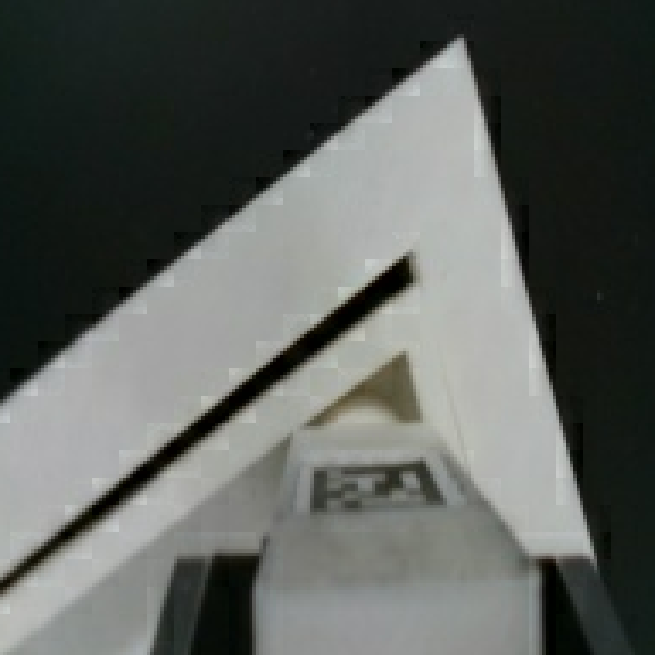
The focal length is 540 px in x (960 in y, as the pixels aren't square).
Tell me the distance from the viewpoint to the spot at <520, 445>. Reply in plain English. Approximately 12 centimetres.
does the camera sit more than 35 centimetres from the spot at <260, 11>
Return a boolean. false
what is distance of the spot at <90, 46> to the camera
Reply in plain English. Estimated at 15 centimetres.
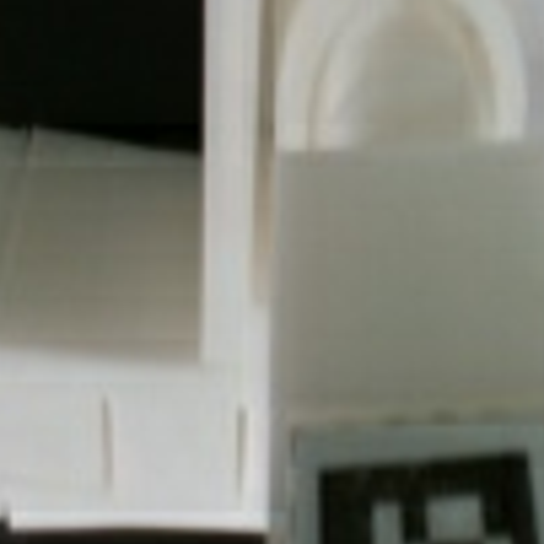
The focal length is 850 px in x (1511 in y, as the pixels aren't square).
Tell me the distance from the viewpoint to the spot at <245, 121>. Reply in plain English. Approximately 12 centimetres.
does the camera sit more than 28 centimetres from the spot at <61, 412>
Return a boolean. false
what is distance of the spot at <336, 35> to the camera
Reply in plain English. Estimated at 12 centimetres.
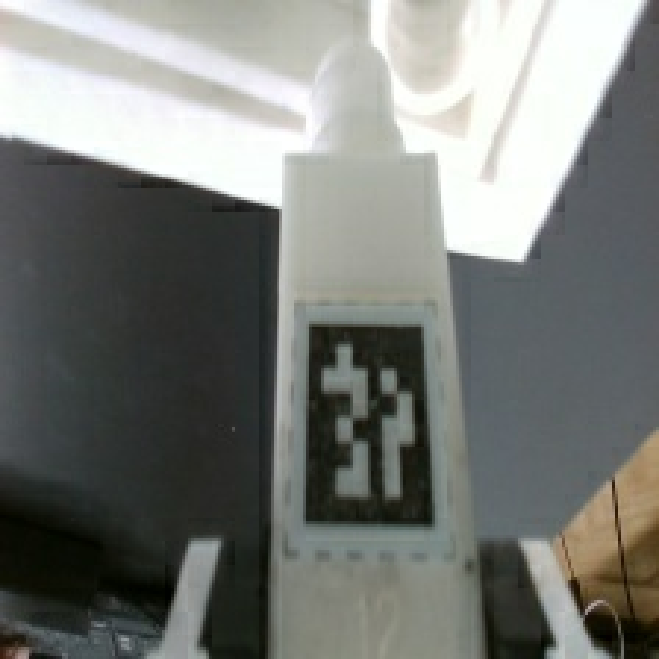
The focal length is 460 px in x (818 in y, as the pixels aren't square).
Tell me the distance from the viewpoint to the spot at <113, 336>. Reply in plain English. Approximately 25 centimetres.
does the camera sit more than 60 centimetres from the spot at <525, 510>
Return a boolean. false
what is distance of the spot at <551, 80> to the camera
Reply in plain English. Estimated at 13 centimetres.
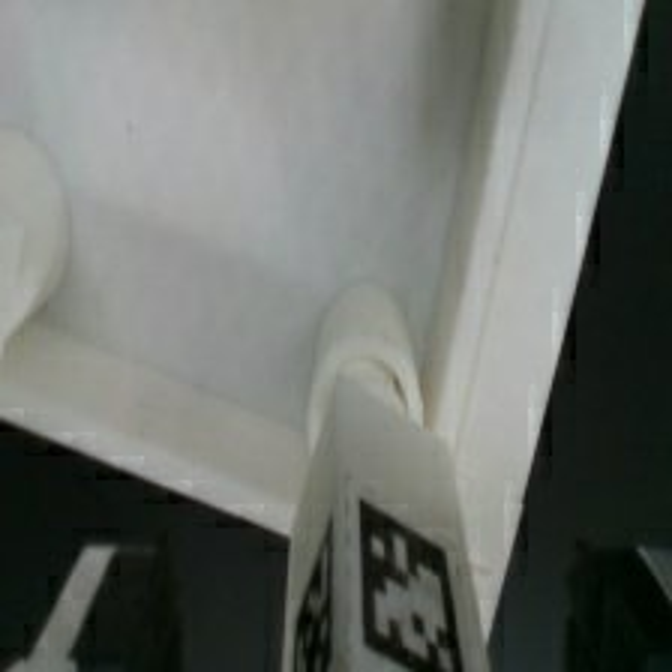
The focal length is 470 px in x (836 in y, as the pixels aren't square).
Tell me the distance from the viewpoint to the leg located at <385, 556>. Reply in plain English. Approximately 9 centimetres.
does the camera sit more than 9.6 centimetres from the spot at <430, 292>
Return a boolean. true
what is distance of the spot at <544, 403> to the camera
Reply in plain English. Estimated at 13 centimetres.
